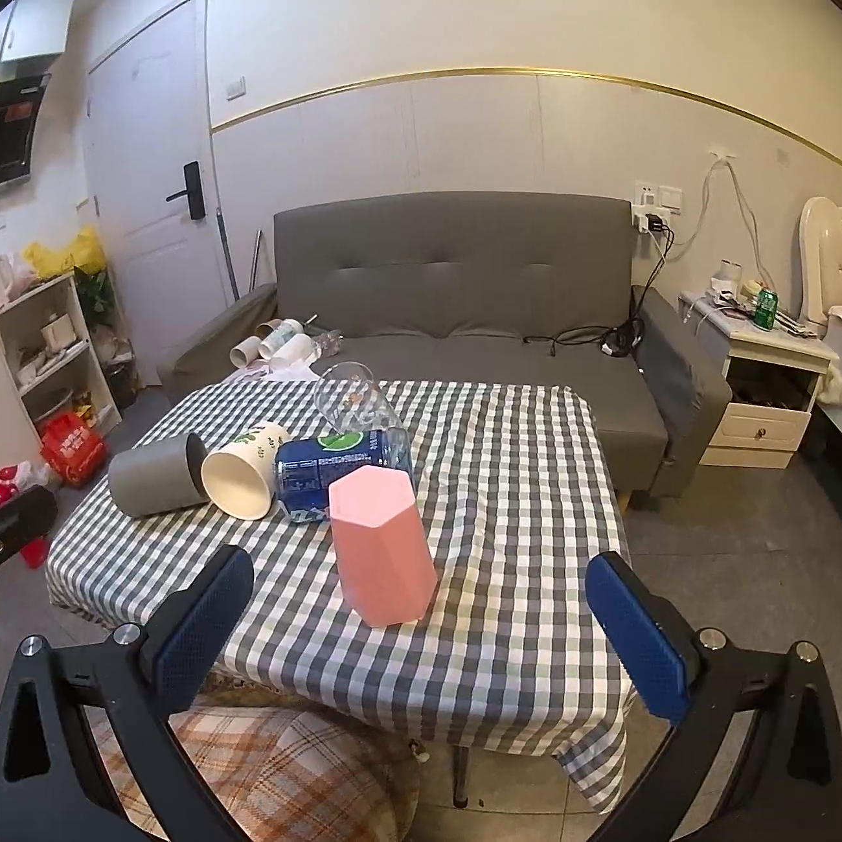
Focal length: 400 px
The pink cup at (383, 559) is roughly 53 mm across.
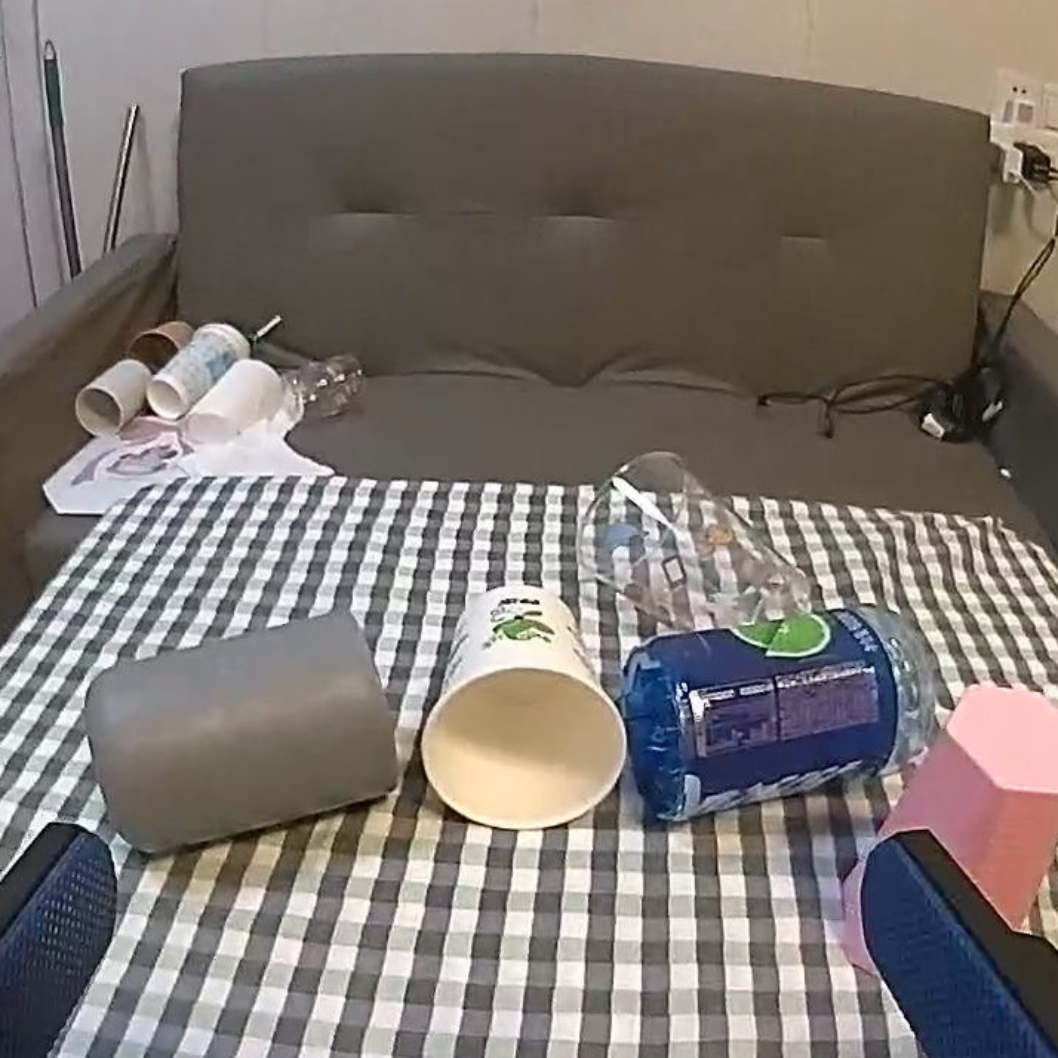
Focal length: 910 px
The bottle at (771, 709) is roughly 65 mm across.
